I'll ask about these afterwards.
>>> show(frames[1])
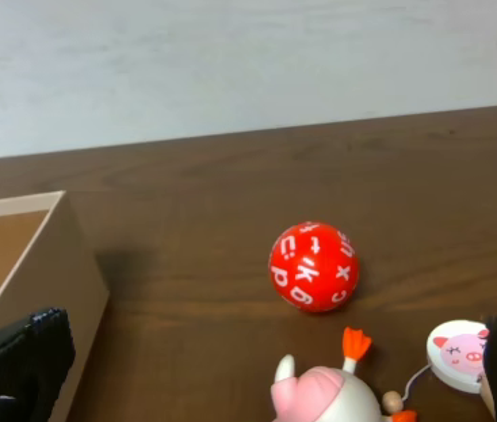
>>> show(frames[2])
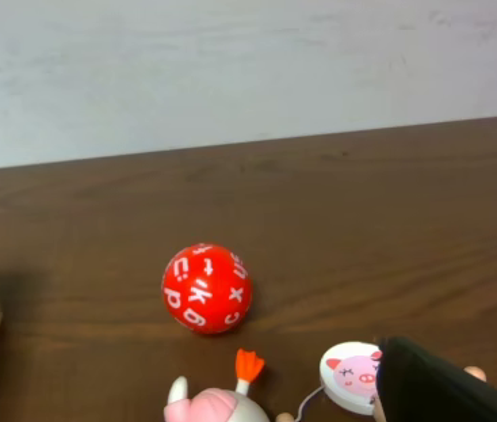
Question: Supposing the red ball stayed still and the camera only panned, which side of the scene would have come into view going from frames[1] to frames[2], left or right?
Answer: right

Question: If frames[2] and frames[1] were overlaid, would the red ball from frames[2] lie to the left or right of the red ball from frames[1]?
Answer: left

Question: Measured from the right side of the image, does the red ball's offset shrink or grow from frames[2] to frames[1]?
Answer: shrink

